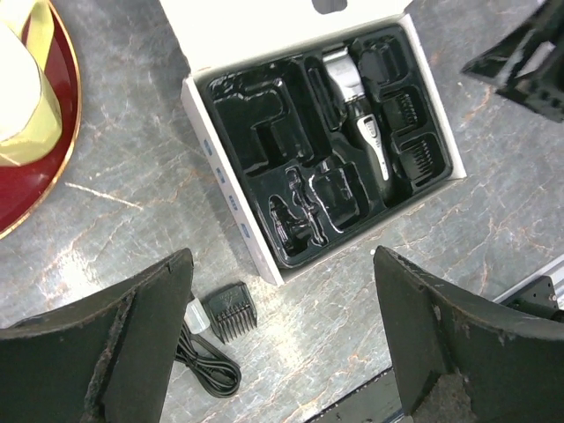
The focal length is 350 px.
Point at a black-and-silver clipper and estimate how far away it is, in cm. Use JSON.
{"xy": [339, 65], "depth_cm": 37.6}
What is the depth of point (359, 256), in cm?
43.0
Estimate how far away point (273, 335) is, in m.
0.385
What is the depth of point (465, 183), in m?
0.504
